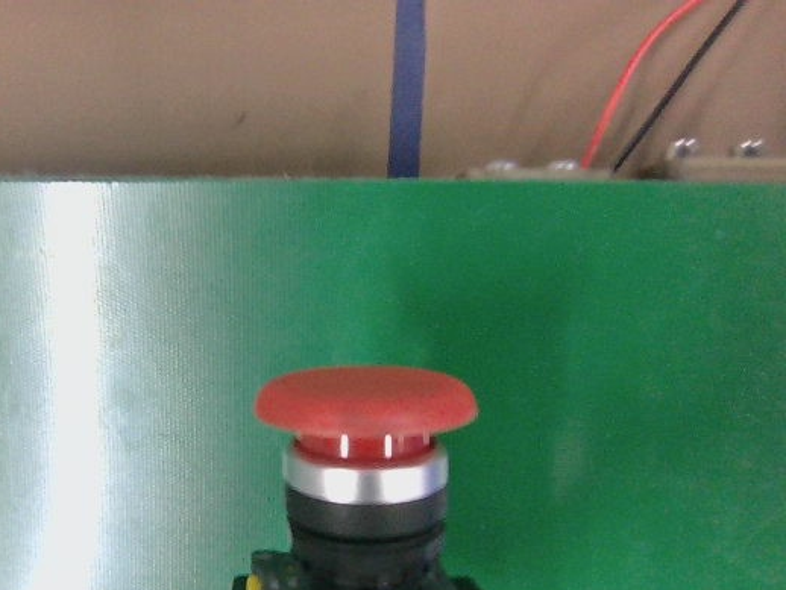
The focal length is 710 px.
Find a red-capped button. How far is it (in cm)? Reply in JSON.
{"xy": [349, 413], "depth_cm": 13.1}
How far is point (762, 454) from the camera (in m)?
0.18
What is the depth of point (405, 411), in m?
0.13
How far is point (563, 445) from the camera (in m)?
0.19
